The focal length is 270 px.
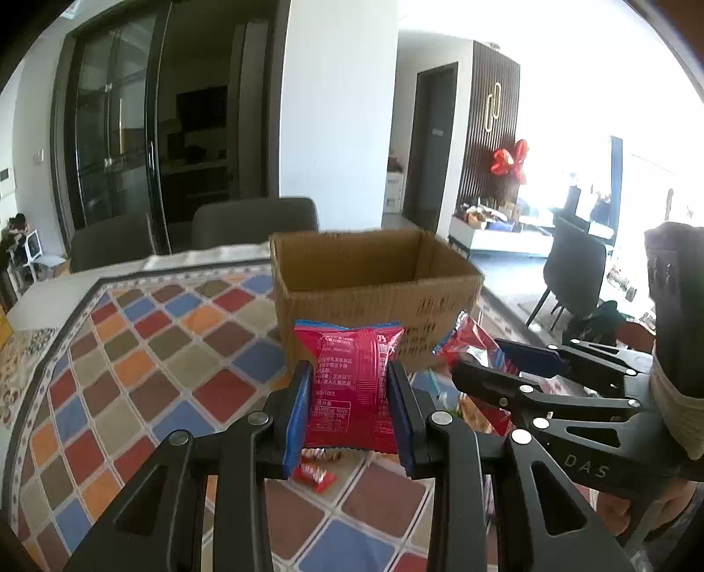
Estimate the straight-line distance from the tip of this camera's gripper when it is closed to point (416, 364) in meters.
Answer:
0.236

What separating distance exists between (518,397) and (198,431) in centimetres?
31.4

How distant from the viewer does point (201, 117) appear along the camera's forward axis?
2.404 metres

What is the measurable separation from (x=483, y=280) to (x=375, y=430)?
24.1cm

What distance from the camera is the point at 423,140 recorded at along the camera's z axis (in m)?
3.047

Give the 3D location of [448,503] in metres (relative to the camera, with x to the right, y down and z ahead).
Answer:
(0.023, 0.047, 0.046)

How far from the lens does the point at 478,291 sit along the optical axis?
11.60 inches

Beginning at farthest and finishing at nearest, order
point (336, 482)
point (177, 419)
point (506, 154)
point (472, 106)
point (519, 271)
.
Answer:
point (519, 271) > point (506, 154) > point (472, 106) > point (177, 419) > point (336, 482)

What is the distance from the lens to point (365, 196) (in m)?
1.473

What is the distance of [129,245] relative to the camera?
2.128ft

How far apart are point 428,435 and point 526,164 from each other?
3.299 metres

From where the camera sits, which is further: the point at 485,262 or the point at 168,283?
the point at 485,262

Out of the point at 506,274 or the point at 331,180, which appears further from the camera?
the point at 506,274

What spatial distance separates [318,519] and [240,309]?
362 millimetres

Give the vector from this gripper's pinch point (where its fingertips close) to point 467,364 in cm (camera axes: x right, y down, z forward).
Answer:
(6.8, 0.3, 1.0)

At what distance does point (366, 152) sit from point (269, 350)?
131.2 centimetres

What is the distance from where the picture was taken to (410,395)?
0.099 m

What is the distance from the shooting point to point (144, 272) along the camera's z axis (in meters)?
0.548

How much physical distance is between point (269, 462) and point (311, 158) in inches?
57.07

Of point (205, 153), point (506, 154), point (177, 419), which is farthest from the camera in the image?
point (205, 153)

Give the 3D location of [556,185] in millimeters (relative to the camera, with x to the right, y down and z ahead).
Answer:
(2648, -1453, 2464)

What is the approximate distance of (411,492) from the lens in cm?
21.7

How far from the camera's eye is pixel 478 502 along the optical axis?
0.144 ft

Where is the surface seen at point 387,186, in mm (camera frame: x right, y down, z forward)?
(534, -1555, 3487)

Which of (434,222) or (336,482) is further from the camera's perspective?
(434,222)

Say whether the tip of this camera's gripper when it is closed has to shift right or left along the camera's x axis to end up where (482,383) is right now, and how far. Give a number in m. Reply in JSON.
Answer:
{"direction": "right", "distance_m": 0.071}

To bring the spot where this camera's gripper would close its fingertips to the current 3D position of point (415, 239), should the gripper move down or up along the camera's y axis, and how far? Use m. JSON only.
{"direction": "up", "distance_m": 0.127}
